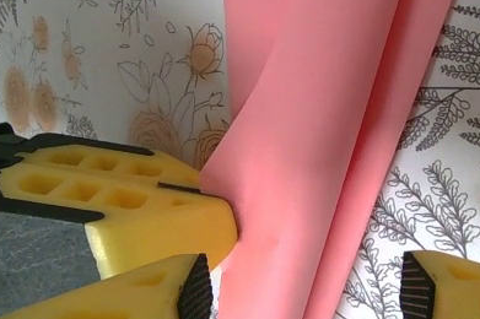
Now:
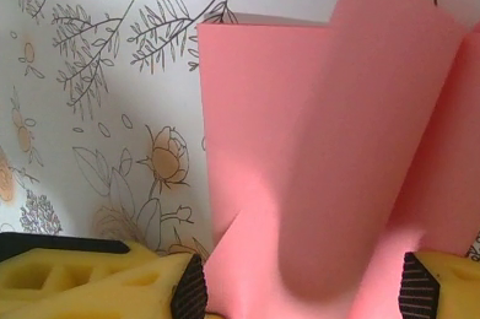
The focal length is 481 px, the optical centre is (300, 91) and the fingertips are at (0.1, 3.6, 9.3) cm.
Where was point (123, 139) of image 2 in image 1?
[165, 44]
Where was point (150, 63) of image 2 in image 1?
out of view
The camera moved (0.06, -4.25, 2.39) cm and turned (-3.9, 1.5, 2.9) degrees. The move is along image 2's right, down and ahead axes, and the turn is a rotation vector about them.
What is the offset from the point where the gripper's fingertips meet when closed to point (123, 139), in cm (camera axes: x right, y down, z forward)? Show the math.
In image 1: (165, 44)
Lens distortion: small
Without the rotation = (165, 44) rotated by (3.9, -1.5, -2.9) degrees = (147, 18)
Parallax in y = 18 - 139 = -121 px
Pixels from centre = 18 - 91 = -73 px
Depth = (focal length · move down - pixels from centre · move ahead) / parallax = (481 · (-4.25) - (-73) · 2.39) / (-121) = (-2044.25 - (-174.47)) / (-121) = -1869.78 / (-121) = 15.5 cm
Right of the camera = (x - centre x) · depth / focal length = (123 - 300) · 15.5 / 481 = -5.7 cm
Down from the camera = (y - centre y) · depth / focal length = (139 - 91) · 15.5 / 481 = 1.5 cm
From the fingertips = (right, down, depth) - fingertips = (-5.7, 1.5, 15.5) - (0.1, 3.6, 9.3) = (-5.8, -2.1, 6.2) cm
Would the fingertips close on that exact spot? no
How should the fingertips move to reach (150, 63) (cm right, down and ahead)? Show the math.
In image 1: out of view, so can't triangulate
Depth by eye ≈ 13.8 cm
Right of the camera = (x - centre x) · depth / focal length = (150 - 300) · 13.8 / 481 = -4.3 cm
Down from the camera = (y - centre y) · depth / focal length = (63 - 91) · 13.8 / 481 = -0.8 cm
From the fingertips = (right, down, depth) - fingertips = (-4.3, -0.8, 13.8) - (0.1, 3.6, 9.3) = (-4.4, -4.4, 4.5) cm
Would the fingertips close on that exact spot? no
